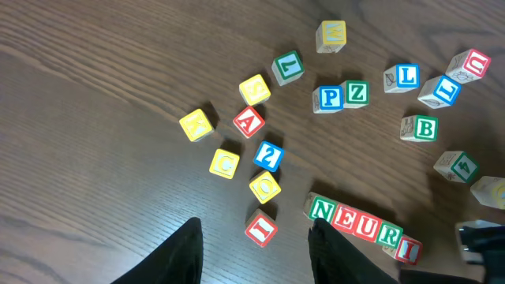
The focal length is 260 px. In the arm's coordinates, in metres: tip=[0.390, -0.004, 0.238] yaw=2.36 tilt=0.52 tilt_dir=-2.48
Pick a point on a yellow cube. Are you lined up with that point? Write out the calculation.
Yellow cube: pixel (263, 185)
Where the gripper would land: (239, 177)
Gap right in the picture ≈ 0.028 m
Gap up in the picture ≈ -0.007 m
Picture right, in the arm's axes = (cos(yaw), sin(yaw)) = (cos(2.36), sin(2.36)) = (-0.710, 0.704)
Picture up, in the arm's axes = (-sin(yaw), cos(yaw)) = (-0.704, -0.710)
Move = gap right × picture right + gap up × picture up = 0.028 × (-0.710, 0.704) + (-0.007) × (-0.704, -0.710) = (-0.015, 0.025) m
New position = tip + move = (0.390, -0.004) + (-0.015, 0.025) = (0.375, 0.021) m
Distance to move = √((-0.015)² + 0.025²) = 0.029 m
Lined up (within 0.02 m)? 0.029 ≥ 0.02, so no
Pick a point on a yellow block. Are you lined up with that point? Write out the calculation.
Yellow block: pixel (195, 123)
Where the gripper would land: (239, 177)
Gap right in the picture ≈ -0.056 m
Gap up in the picture ≈ 0.067 m
Picture right, in the arm's axes = (cos(yaw), sin(yaw)) = (cos(2.36), sin(2.36)) = (-0.710, 0.704)
Picture up, in the arm's axes = (-sin(yaw), cos(yaw)) = (-0.704, -0.710)
Move = gap right × picture right + gap up × picture up = -0.056 × (-0.710, 0.704) + 0.067 × (-0.704, -0.710) = (-0.007, -0.087) m
New position = tip + move = (0.390, -0.004) + (-0.007, -0.087) = (0.383, -0.091) m
Distance to move = √((-0.007)² + (-0.087)²) = 0.087 m
Lined up (within 0.02 m)? 0.087 ≥ 0.02, so no
